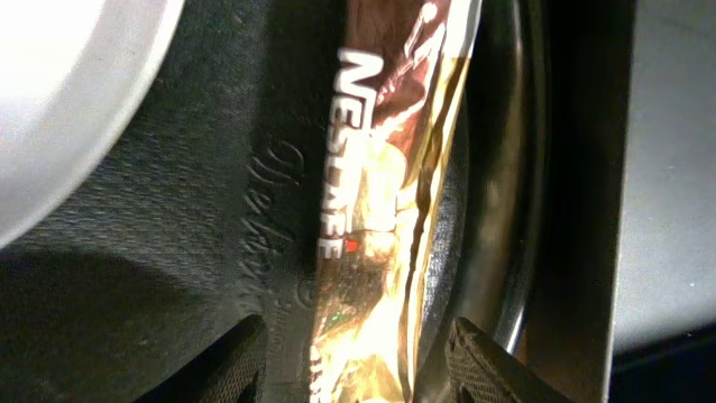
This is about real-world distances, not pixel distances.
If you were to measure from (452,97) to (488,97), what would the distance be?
23 mm

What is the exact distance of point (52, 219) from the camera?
0.306 feet

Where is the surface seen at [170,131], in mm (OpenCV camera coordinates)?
(-49, -18, 94)

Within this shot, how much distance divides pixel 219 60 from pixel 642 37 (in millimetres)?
130

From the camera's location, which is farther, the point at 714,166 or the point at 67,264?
the point at 714,166

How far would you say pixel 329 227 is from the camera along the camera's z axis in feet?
0.286

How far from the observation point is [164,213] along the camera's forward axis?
0.099 m

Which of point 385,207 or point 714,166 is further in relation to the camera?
point 714,166

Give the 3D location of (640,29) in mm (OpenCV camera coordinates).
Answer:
(90, -55, 116)

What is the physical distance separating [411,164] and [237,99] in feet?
0.160

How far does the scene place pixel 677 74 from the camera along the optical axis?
0.123 metres

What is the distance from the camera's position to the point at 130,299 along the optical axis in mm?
103

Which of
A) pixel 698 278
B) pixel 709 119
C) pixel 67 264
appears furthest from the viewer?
pixel 698 278

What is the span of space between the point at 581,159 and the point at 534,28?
0.035m

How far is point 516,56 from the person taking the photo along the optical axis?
94 millimetres

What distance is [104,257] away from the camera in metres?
0.099

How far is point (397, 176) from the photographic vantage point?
0.088 m

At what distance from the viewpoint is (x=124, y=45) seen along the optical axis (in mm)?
79

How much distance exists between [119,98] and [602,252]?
11.9 cm

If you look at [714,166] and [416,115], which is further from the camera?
[714,166]

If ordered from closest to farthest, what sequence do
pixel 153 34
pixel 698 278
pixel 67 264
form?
pixel 153 34 < pixel 67 264 < pixel 698 278

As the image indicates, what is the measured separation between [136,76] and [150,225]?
41 mm

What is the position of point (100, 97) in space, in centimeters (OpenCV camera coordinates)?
(-5.8, -2.3, 8.0)
